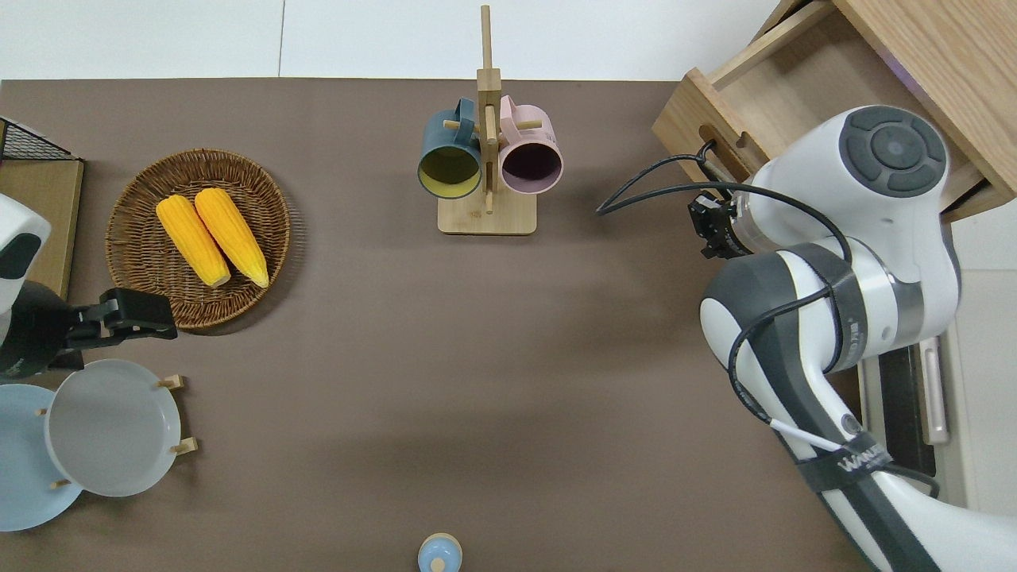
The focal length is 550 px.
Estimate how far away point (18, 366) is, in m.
0.38
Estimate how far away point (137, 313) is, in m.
0.44
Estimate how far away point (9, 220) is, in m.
0.34
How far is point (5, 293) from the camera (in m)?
0.34
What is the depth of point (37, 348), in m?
0.39
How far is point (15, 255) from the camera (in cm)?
34.5
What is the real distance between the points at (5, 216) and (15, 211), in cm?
0.6
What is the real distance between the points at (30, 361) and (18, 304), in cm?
4.4
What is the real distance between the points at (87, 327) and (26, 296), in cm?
5.2
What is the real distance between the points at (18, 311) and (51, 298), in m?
0.03
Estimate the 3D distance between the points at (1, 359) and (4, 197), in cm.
10.6
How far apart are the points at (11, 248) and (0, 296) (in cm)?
3.1
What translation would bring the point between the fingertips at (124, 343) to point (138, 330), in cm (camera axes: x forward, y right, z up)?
-5.2, 4.9, 1.7
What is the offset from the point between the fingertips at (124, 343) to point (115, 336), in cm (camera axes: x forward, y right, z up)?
-6.7, 4.0, 1.3
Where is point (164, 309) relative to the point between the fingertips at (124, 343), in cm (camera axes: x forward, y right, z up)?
-4.6, 6.7, 3.4
